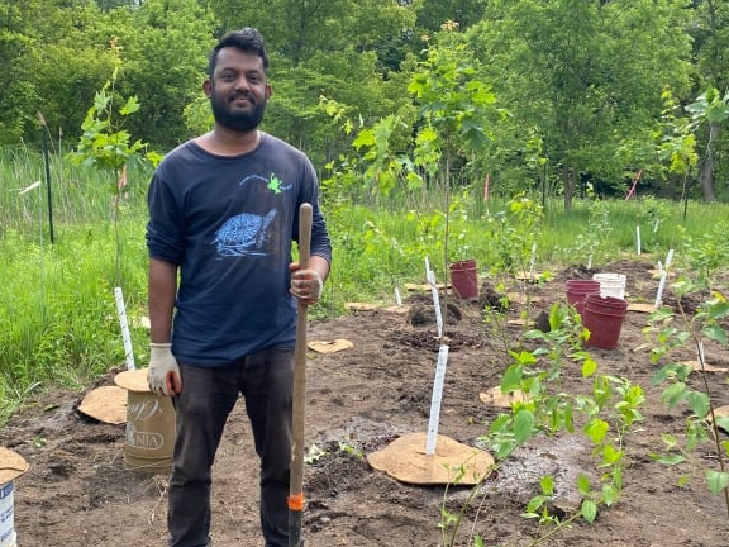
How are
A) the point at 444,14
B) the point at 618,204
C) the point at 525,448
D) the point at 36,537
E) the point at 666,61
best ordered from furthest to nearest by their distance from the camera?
the point at 444,14 → the point at 618,204 → the point at 666,61 → the point at 525,448 → the point at 36,537

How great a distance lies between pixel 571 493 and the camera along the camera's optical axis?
337 centimetres

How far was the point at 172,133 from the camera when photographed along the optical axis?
2002 cm

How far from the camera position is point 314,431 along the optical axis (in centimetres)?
400

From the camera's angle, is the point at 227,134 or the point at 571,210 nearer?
the point at 227,134

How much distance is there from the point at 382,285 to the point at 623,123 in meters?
7.79

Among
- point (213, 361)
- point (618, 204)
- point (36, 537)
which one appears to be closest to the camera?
point (213, 361)

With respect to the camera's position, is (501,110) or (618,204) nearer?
(501,110)

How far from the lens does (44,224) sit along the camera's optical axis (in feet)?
27.8

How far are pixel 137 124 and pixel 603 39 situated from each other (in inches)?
519

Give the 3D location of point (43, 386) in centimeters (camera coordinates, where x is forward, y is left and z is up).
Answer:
(446, 219, -77)

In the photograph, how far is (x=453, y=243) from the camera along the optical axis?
7846 mm

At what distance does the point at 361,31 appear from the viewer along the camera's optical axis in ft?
47.6

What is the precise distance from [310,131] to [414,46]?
1431 centimetres

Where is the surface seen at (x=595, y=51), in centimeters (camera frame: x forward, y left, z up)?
(1329, -437, 421)

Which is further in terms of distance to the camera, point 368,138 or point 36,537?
point 368,138

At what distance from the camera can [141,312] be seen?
5.89m

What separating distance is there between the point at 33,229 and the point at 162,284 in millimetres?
6759

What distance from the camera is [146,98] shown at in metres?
19.4

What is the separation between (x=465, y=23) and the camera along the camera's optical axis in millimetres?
28954

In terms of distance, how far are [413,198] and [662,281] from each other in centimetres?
576

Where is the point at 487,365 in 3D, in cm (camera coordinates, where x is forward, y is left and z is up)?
(541, -98, -73)

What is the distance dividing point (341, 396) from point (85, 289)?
7.83ft
